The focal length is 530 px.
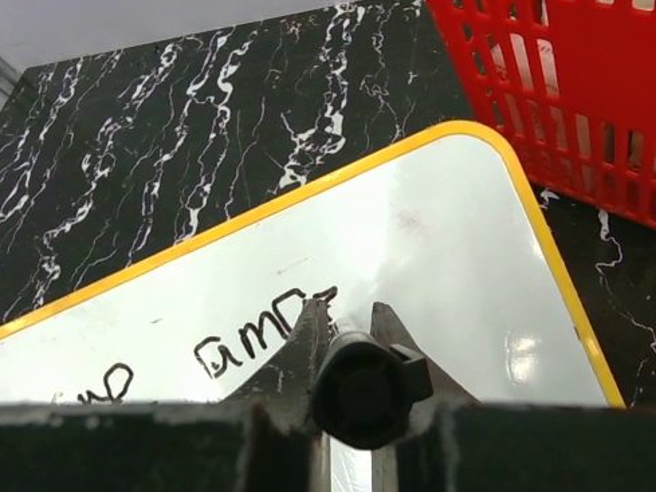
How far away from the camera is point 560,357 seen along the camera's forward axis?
0.205m

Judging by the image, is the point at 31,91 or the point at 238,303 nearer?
the point at 238,303

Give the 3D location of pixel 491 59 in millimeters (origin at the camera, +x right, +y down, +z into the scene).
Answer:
(90, -103, 284)

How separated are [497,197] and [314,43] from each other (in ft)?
1.386

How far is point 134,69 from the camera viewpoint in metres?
0.679

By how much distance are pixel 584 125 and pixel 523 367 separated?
0.151 meters

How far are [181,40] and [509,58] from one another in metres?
0.512

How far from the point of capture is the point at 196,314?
239mm

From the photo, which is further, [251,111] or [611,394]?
[251,111]

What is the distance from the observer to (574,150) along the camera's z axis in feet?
1.006

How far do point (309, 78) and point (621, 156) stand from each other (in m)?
0.343

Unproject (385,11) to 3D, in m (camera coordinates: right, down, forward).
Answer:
(0.062, -0.249, 0.555)

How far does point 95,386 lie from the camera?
0.253 meters

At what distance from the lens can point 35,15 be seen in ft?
2.289

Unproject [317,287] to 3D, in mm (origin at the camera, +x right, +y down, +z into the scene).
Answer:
(-4, 18, 227)

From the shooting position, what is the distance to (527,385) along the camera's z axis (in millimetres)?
208

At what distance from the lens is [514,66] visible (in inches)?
10.85

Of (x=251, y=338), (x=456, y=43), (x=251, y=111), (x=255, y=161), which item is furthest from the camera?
(x=251, y=111)

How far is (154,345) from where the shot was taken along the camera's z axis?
245 mm

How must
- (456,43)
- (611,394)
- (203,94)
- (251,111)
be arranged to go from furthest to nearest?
(203,94)
(251,111)
(456,43)
(611,394)

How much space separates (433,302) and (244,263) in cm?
8.3

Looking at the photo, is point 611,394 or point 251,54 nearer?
point 611,394

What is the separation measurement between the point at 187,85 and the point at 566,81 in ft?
1.548
